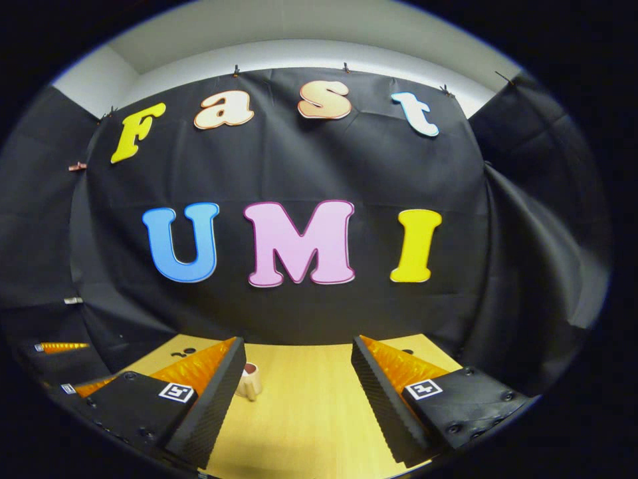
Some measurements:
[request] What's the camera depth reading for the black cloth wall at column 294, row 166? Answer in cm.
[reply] Approx. 65.5 cm.
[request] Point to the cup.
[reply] column 250, row 382
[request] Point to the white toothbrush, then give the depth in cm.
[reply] I don't see a white toothbrush.
